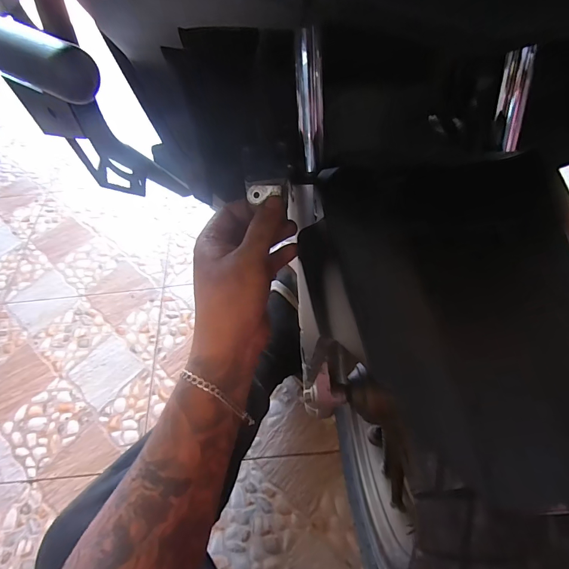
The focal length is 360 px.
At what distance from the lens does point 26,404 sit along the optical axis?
748 mm

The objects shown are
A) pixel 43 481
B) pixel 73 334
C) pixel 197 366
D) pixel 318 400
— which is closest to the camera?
pixel 197 366

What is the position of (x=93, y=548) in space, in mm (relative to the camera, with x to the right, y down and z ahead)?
(-124, 172, 236)

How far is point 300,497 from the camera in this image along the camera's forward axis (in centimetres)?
63.3

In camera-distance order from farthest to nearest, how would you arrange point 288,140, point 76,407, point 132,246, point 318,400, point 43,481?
point 132,246 > point 76,407 > point 43,481 > point 318,400 > point 288,140

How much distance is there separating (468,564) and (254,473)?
0.519m

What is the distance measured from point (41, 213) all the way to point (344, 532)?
1115 mm

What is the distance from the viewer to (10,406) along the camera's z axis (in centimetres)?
75.2

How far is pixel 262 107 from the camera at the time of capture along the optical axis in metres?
0.288

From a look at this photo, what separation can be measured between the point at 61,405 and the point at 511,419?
817 mm

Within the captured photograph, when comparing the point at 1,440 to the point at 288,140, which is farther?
the point at 1,440

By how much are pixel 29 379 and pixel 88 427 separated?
187 millimetres

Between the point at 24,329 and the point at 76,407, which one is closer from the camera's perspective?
the point at 76,407

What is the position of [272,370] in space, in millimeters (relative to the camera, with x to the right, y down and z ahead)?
(-21, 152, 642)

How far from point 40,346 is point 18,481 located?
0.908 feet

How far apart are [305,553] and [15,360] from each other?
72.6cm

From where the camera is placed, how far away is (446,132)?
0.388 meters

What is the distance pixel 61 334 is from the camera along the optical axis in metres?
0.838

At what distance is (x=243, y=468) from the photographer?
665 mm

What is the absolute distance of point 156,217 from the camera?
1011 mm

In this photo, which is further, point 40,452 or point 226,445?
point 40,452

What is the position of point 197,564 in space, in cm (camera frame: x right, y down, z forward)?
(-6.1, 19.6, 25.3)

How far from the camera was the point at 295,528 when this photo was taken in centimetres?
60.9
